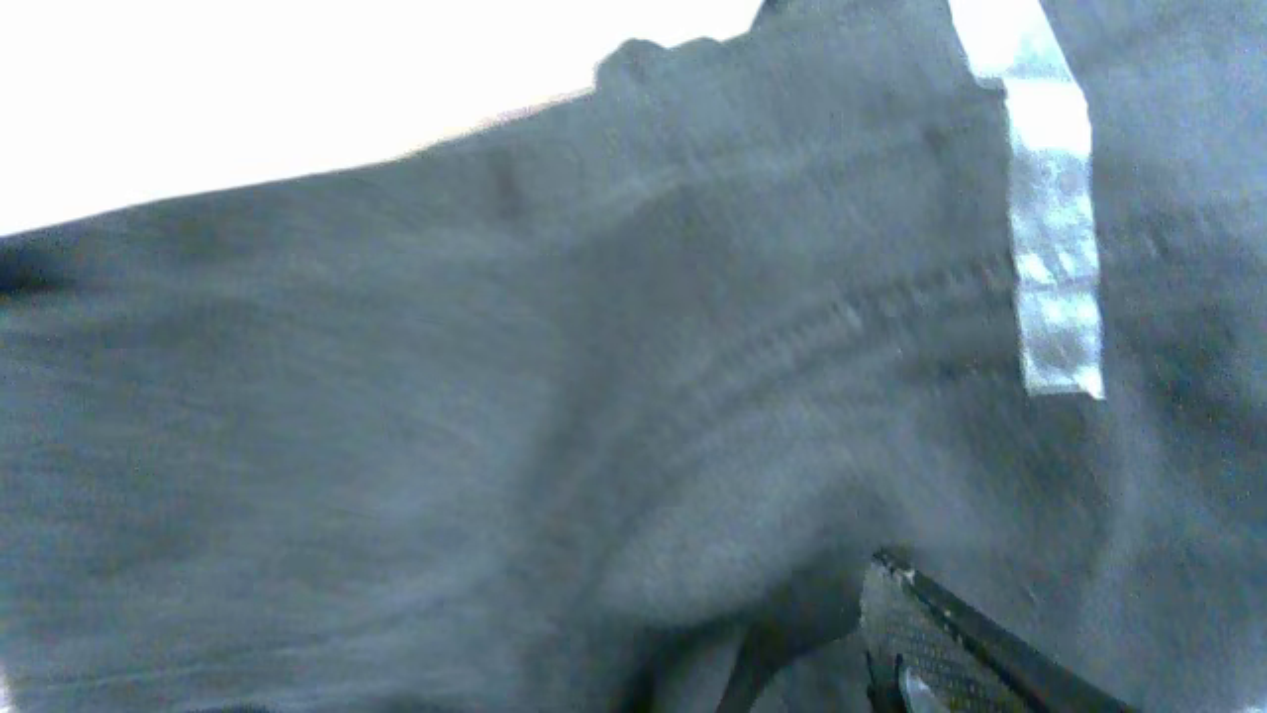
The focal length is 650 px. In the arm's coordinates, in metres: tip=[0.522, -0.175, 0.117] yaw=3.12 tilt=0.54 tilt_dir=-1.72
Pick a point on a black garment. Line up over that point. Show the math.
Black garment: at (486, 416)
Spot straight below the gripper: (605, 490)
Offset right in the image ~ -0.040 m
Offset up in the image ~ 0.023 m
Image right, in the arm's axes = (cos(yaw), sin(yaw)) = (cos(3.12), sin(3.12)) = (-1.000, 0.022)
Image up, in the arm's axes = (-sin(yaw), cos(yaw)) = (-0.022, -1.000)
Move = offset right * image right + offset up * image up = -0.040 * (-1.000, 0.022) + 0.023 * (-0.022, -1.000) = (0.039, -0.024) m
Target = tip + move = (0.522, -0.175) + (0.039, -0.024) = (0.561, -0.199) m
Distance to move = sqrt(0.039**2 + (-0.024)**2) = 0.046 m
Lined up already (within 0.02 m)? 0.046 >= 0.02, so no
